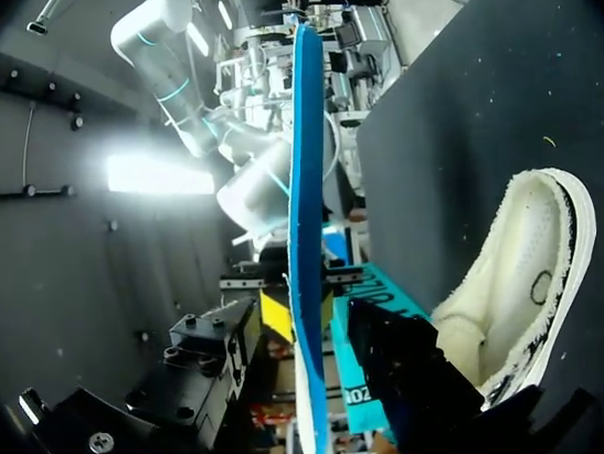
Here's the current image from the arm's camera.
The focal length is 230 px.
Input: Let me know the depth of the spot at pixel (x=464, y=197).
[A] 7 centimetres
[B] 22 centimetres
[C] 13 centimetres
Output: [B] 22 centimetres
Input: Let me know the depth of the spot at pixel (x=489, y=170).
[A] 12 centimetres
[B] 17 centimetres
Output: [B] 17 centimetres
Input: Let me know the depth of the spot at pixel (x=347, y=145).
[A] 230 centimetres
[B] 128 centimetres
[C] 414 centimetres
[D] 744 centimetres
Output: [B] 128 centimetres
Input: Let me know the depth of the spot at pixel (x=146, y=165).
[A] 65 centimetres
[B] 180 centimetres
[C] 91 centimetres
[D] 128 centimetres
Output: [B] 180 centimetres
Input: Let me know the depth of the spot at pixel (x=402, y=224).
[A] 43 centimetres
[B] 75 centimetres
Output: [A] 43 centimetres
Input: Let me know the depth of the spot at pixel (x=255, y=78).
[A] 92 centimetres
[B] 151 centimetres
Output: [B] 151 centimetres
